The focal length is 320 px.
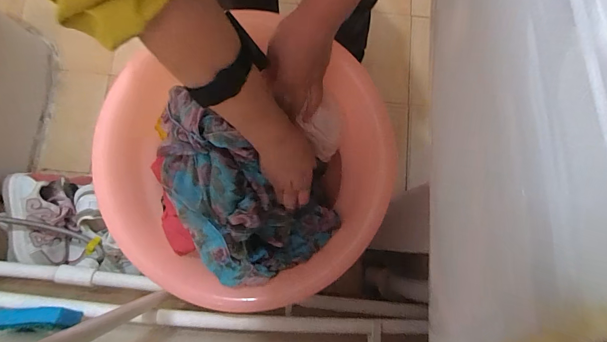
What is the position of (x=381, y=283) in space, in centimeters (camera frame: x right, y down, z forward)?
(17.8, 25.8, 73.4)

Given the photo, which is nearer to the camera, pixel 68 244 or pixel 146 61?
pixel 146 61

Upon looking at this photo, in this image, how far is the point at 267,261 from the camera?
472 mm

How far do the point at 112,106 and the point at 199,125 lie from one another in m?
0.134

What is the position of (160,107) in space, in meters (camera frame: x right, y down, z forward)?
(-0.215, -0.095, 0.472)

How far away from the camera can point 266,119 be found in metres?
0.373

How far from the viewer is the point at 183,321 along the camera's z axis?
0.457m

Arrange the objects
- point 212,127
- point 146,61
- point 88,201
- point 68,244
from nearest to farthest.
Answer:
point 212,127, point 146,61, point 88,201, point 68,244

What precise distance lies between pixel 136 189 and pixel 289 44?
11.51 inches

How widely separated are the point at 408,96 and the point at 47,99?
3.505 feet

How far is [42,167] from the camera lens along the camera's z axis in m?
0.878

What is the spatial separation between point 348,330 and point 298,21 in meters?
0.446

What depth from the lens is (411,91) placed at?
1003 millimetres

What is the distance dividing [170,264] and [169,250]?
0.070 ft

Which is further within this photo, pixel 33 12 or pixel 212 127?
pixel 33 12

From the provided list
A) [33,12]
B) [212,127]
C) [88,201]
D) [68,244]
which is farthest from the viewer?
[33,12]

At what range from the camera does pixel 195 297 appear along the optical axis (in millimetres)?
422

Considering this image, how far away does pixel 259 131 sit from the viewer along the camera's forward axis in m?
0.373

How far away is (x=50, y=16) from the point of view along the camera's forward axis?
1.041 meters

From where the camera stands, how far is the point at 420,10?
0.999m

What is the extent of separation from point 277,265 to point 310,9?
0.338 m

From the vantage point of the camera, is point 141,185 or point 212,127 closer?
point 212,127

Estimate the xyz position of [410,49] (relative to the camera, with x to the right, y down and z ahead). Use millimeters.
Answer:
(337, -384, 1028)
